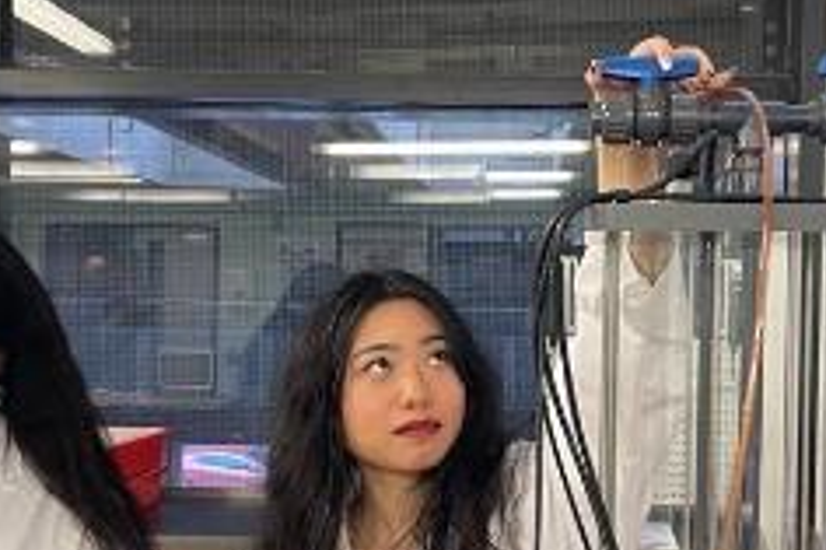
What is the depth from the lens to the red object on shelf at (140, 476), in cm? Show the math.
Edge pixels: (150, 425), (150, 518)
Actual span parallel to the image plane ≈ 17.3 cm
Span in pixels = 518 - 425 = 93 px
Focal length ≈ 1350 px
Distance = focal length * actual span / span in pixels = 1350 * 17.3 / 93 = 251.1 cm
